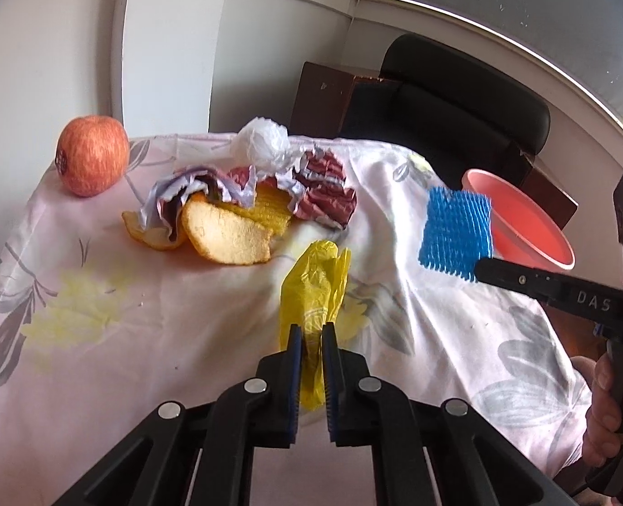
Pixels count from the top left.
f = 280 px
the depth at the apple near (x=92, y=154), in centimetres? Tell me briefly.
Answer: The apple near (x=92, y=154) has a depth from the camera of 17.6 centimetres.
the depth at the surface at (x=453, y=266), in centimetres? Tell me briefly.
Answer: The surface at (x=453, y=266) has a depth from the camera of 17.6 centimetres.
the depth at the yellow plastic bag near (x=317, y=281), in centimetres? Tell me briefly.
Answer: The yellow plastic bag near (x=317, y=281) has a depth from the camera of 14.6 centimetres.
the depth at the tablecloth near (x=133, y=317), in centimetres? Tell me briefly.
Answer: The tablecloth near (x=133, y=317) has a depth from the camera of 14.2 centimetres.
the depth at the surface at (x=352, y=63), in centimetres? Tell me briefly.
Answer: The surface at (x=352, y=63) has a depth from the camera of 132.6 centimetres.
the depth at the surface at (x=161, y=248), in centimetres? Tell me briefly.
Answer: The surface at (x=161, y=248) has a depth from the camera of 18.1 centimetres.
